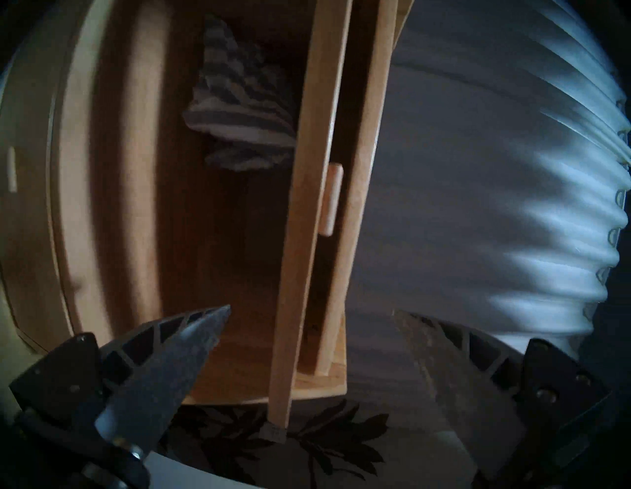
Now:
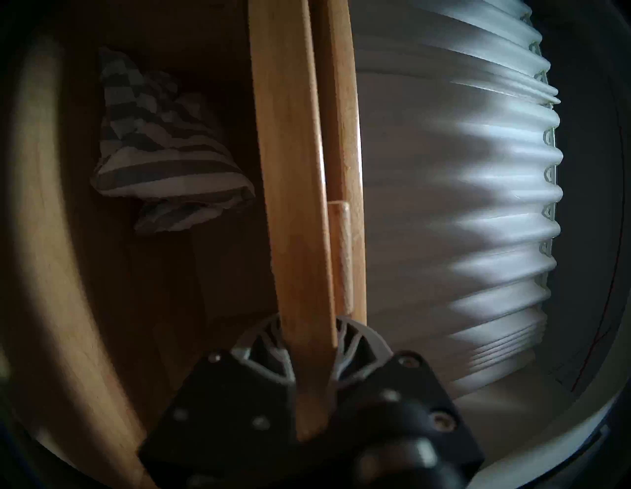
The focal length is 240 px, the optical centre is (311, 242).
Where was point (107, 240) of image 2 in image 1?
[182, 162]
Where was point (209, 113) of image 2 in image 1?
[285, 85]
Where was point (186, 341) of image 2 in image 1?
[218, 265]
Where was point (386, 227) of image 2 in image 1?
[433, 237]
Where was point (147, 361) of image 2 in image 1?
[183, 263]
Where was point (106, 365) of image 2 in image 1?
[152, 248]
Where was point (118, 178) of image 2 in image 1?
[202, 117]
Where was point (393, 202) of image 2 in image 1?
[449, 214]
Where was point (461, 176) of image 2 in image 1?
[527, 209]
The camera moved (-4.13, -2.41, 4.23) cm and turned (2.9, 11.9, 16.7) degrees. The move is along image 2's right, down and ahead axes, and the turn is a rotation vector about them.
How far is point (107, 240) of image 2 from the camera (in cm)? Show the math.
Match in image 1: (182, 162)
Lens distortion: too large to triangulate
Depth by eye ≈ 18.3 cm
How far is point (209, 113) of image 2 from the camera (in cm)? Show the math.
Match in image 1: (285, 85)
Lens distortion: too large to triangulate
Depth by eye ≈ 25.7 cm
